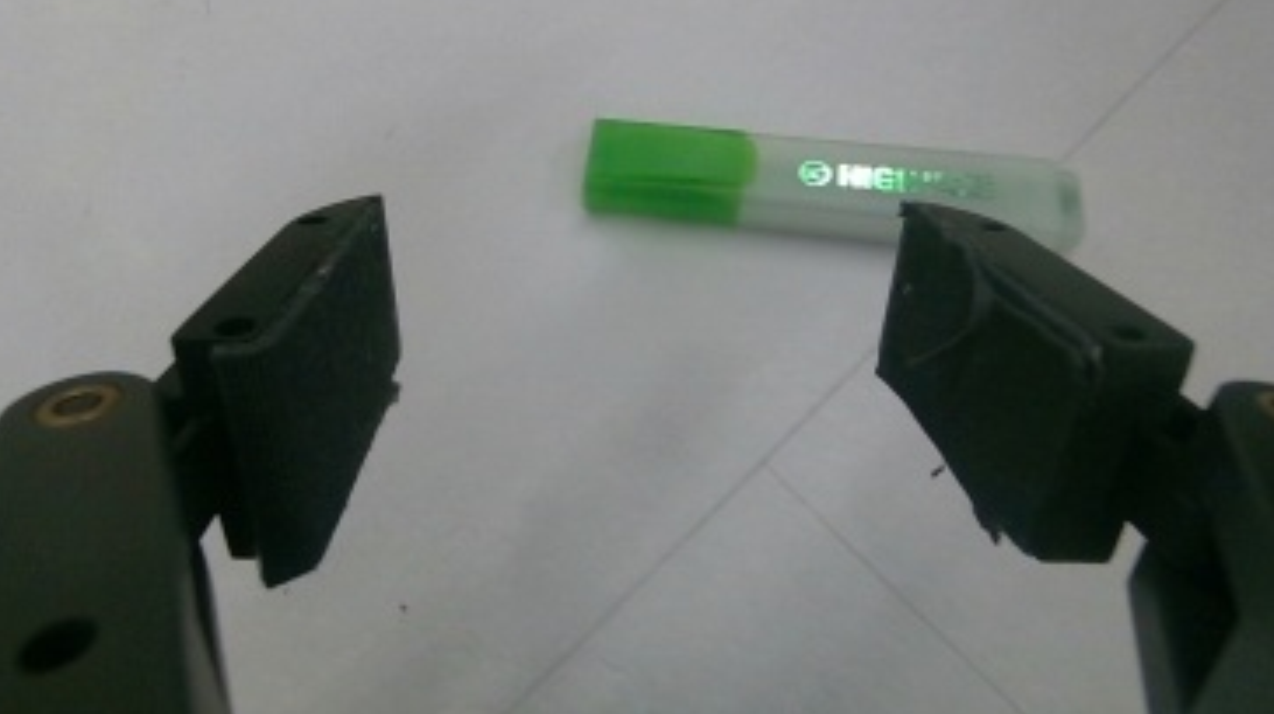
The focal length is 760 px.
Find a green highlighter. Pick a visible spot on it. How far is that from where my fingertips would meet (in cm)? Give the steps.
Where the fingertips would meet: pixel (625, 289), depth ≈ 10.8 cm
Green highlighter: pixel (701, 173), depth ≈ 18.6 cm
Forward = object depth - fingertip depth = 18.6 - 10.8 = 7.8 cm
Right of the fingertips ≈ 2.2 cm
Down from the fingertips ≈ -3.2 cm
Total distance = √(forward² + right² + down²) = √(7.8² + 2.2² + (-3.2)²) = 8.7 cm
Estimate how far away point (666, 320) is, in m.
0.184
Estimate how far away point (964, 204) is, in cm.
18.9
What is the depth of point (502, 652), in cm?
15.7
